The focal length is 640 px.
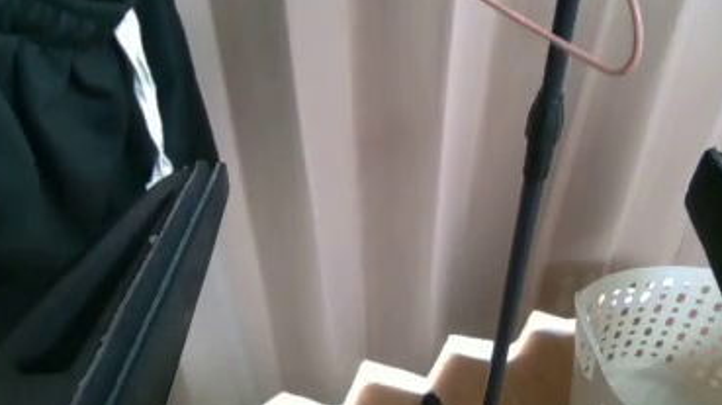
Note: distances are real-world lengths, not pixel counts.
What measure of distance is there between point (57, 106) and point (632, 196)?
1.041 m

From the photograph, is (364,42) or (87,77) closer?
(87,77)

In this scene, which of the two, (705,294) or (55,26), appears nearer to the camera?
(55,26)

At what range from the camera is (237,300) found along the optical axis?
3.337ft

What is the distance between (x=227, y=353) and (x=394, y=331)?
328mm

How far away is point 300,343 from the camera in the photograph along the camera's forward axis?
1.128 m

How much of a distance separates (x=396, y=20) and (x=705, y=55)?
0.546 metres

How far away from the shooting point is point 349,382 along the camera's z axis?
1.273m

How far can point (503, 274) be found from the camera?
122.1cm

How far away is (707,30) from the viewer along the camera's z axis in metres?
0.958

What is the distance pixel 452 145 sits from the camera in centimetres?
93.9

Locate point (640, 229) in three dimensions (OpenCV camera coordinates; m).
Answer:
(0.567, 0.055, 1.267)

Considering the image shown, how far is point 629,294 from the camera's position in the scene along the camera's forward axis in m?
1.148

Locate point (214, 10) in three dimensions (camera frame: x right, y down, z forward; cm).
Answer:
(-16.5, -21.8, 74.2)

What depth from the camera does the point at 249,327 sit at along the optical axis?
108.0 cm

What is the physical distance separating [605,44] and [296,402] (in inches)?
34.01

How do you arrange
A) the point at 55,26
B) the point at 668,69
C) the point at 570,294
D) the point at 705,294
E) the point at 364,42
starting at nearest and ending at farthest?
the point at 55,26 < the point at 364,42 < the point at 668,69 < the point at 705,294 < the point at 570,294

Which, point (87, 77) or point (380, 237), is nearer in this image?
point (87, 77)

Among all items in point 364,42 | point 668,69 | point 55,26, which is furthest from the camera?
point 668,69

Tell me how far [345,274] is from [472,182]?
265 mm

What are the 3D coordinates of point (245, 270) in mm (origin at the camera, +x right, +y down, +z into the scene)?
(-175, 104, 999)

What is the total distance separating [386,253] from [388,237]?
0.129ft

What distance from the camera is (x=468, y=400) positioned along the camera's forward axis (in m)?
1.297
